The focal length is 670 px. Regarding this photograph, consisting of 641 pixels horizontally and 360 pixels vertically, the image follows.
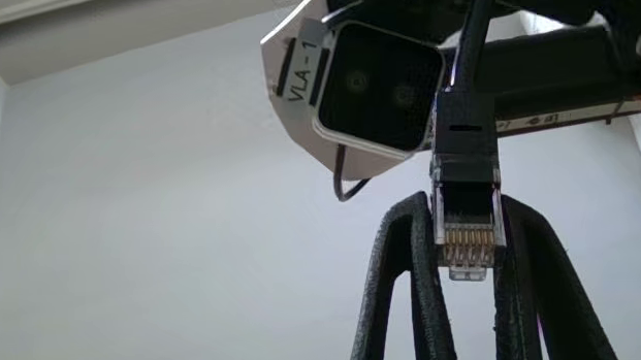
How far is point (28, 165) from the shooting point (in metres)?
2.62

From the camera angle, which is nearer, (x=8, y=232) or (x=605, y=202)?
(x=605, y=202)

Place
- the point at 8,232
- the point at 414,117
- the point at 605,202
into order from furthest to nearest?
the point at 8,232 > the point at 605,202 > the point at 414,117

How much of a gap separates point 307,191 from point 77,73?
4.169 ft

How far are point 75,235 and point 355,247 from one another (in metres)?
0.98

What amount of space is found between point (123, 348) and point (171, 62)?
3.964ft

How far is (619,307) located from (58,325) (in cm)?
165.5

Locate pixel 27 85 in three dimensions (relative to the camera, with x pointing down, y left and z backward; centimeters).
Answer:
(-37.8, 117.9, -293.4)

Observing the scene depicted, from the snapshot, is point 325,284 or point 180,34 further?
point 180,34

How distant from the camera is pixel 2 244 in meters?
2.41

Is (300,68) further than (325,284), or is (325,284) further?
(325,284)

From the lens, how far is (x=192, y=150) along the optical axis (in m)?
2.42

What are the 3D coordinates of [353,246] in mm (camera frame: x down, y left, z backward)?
(196, -101, -1978)

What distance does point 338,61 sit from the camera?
0.25m

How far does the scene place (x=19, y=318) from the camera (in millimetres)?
2191

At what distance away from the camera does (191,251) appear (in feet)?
7.05

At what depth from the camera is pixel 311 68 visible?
0.26 metres

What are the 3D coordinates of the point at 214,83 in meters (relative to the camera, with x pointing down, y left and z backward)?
(-0.357, 0.386, -2.604)

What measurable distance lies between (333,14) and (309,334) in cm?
166.8

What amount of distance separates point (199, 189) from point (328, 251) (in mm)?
547

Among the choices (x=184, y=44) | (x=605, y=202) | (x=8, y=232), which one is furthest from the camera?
(x=184, y=44)

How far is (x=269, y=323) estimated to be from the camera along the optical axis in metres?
1.91

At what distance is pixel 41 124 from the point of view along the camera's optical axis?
9.008 ft
